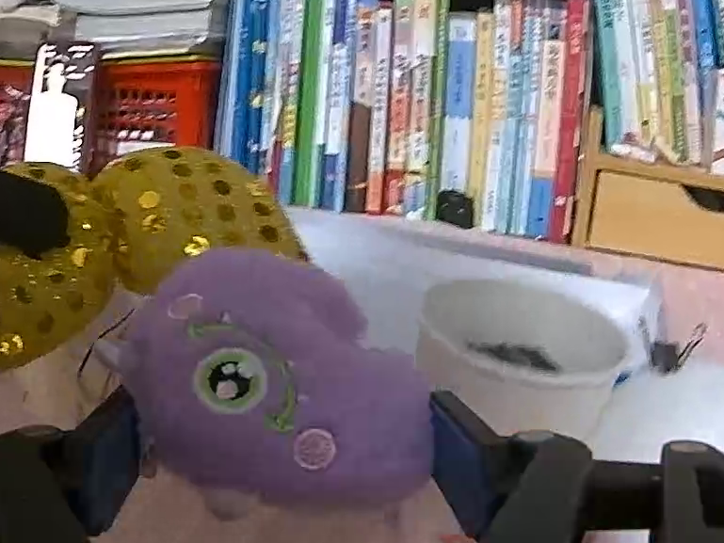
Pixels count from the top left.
Would lifting the purple plush straight up in the picture leave it on the right side of the image?
No
Would it be wrong to say the purple plush is in the right half of the picture?
Yes
